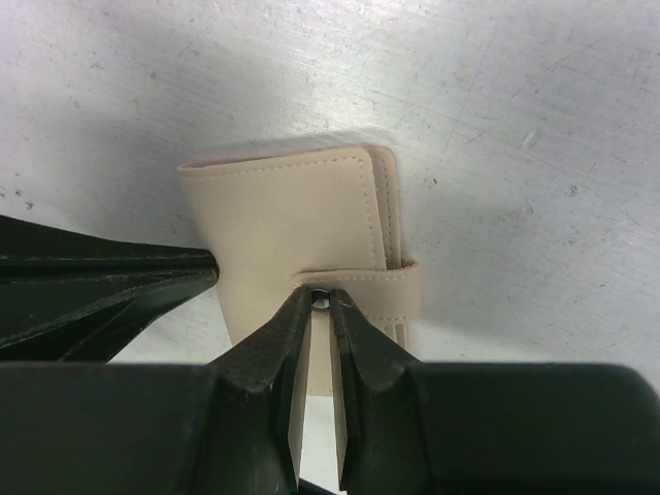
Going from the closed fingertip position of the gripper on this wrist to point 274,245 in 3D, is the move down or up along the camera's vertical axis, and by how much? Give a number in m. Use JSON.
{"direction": "up", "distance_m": 0.019}

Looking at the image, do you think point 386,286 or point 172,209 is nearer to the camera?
point 386,286

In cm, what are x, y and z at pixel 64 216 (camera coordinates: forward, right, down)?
(18.9, -12.4, -1.4)

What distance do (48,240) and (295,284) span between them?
80 mm

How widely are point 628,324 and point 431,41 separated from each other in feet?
0.383

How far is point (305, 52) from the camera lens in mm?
128

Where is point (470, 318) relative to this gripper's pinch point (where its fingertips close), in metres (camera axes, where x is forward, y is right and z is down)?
(0.006, 0.058, 0.009)

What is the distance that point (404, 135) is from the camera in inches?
5.18

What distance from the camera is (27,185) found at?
186 mm

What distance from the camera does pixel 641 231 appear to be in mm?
125

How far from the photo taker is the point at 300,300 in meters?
0.128

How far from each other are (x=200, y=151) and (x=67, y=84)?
0.060 m

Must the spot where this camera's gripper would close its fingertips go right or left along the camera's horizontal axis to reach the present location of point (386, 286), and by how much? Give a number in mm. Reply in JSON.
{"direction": "right", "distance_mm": 24}

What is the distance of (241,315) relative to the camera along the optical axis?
0.567ft

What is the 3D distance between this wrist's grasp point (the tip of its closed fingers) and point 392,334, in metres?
0.033

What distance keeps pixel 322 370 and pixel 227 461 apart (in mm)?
134

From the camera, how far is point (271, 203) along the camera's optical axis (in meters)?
0.146

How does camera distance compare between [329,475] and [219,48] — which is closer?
[219,48]

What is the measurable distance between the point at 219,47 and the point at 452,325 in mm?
132

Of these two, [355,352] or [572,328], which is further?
[572,328]

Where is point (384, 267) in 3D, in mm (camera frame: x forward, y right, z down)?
(143, 20, 8)

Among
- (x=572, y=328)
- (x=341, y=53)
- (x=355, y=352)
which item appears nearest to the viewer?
(x=355, y=352)

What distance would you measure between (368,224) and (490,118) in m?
0.050

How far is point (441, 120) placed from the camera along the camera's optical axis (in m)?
0.126

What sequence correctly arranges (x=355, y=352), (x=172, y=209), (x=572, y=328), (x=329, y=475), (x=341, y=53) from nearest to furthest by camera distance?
(x=355, y=352) < (x=341, y=53) < (x=572, y=328) < (x=172, y=209) < (x=329, y=475)

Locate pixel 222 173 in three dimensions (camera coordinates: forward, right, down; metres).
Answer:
(0.147, -0.038, -0.026)

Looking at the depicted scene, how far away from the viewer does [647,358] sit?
5.65 inches
